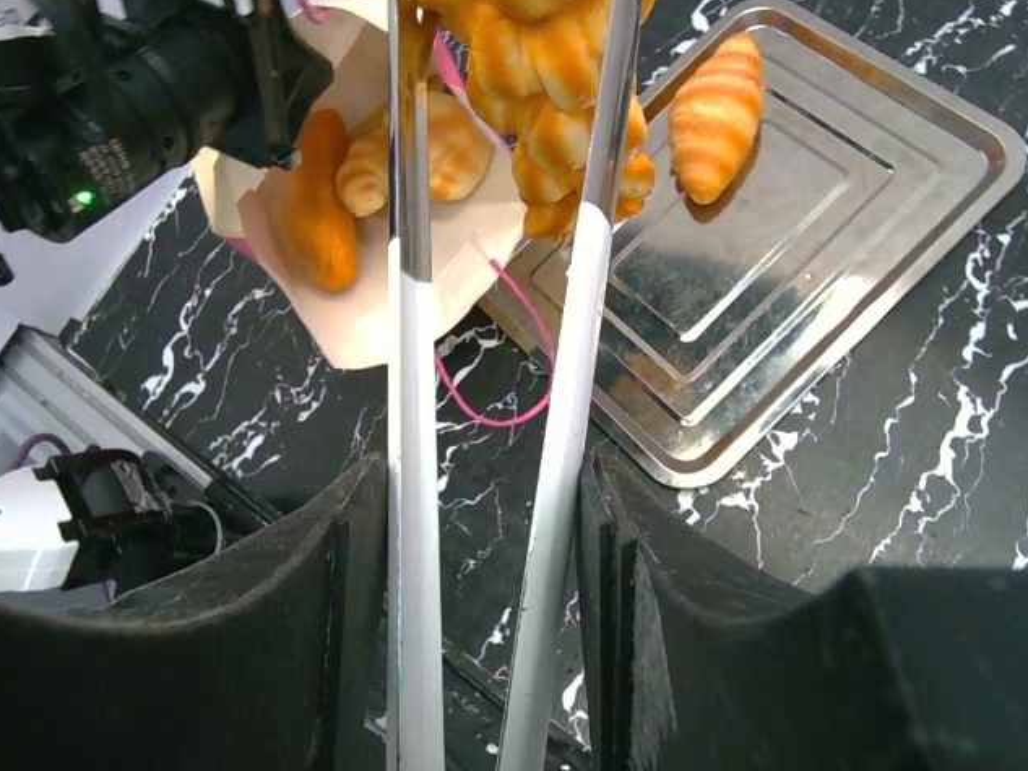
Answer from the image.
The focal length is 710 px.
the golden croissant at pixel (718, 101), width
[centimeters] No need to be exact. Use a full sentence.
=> To grasp the golden croissant at pixel (718, 101), the gripper must open about 7 centimeters.
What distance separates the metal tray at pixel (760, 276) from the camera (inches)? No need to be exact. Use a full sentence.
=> The camera sees the metal tray at pixel (760, 276) at a depth of 20 inches.
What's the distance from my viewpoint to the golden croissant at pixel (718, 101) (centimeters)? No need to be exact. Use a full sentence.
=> The golden croissant at pixel (718, 101) sits 51 centimeters from the camera.
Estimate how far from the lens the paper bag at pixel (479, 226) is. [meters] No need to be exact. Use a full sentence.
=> The paper bag at pixel (479, 226) sits 0.50 meters from the camera.
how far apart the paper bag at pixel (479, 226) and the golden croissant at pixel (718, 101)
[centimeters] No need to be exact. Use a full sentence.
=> The distance separating the paper bag at pixel (479, 226) and the golden croissant at pixel (718, 101) is roughly 20 centimeters.
